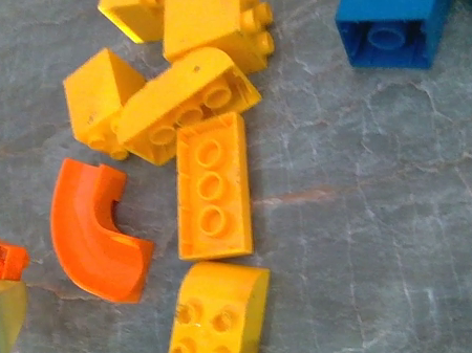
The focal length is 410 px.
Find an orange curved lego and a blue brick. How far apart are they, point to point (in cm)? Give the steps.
Orange curved lego: at (107, 262), depth ~ 20.5 cm
Blue brick: at (389, 24), depth ~ 14.5 cm
Difference across the image ~ 14.6 cm
Depth difference = 20.5 - 14.5 = 6.0 cm
Straight-line distance = sqrt(difference across the image**2 + depth difference**2) = sqrt(14.6**2 + 6.0**2) = 15.8 cm
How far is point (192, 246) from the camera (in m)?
0.184
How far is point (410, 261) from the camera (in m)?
0.149
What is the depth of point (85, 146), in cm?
24.7
